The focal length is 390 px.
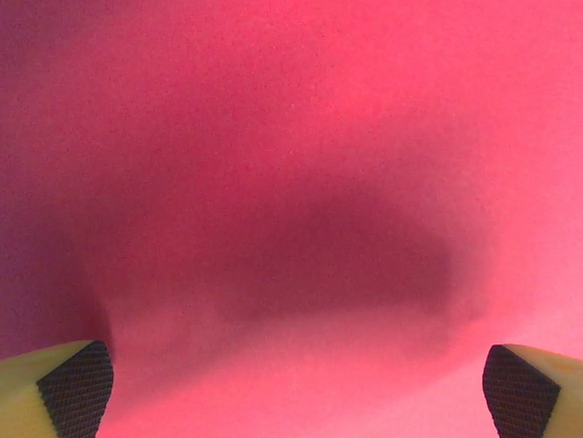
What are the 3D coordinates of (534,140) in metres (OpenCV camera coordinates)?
(0.058, -0.019, 0.092)

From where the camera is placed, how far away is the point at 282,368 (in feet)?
0.340

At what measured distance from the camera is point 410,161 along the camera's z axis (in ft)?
0.299

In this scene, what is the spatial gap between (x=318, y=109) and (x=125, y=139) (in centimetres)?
4.3

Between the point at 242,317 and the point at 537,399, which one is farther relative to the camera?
the point at 242,317

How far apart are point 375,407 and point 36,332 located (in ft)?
0.303

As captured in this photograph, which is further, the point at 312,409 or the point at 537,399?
the point at 312,409

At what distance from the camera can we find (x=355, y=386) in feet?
0.353

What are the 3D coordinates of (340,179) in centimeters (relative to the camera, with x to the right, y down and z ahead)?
(1.1, -0.9, 9.1)

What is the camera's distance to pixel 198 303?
96 mm

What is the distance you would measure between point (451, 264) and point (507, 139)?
3.3cm

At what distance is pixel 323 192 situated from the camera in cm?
9.1

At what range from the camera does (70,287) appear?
9.2 cm

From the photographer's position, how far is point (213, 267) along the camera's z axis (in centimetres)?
9.4

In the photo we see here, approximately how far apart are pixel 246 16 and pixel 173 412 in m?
0.100

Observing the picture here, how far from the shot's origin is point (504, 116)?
0.090 metres

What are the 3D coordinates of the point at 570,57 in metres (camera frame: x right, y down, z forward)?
(0.064, -0.037, 0.087)

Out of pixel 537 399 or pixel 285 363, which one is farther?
pixel 285 363

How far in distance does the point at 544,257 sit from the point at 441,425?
0.057m

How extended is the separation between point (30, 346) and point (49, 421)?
0.107ft

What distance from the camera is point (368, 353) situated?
105 mm
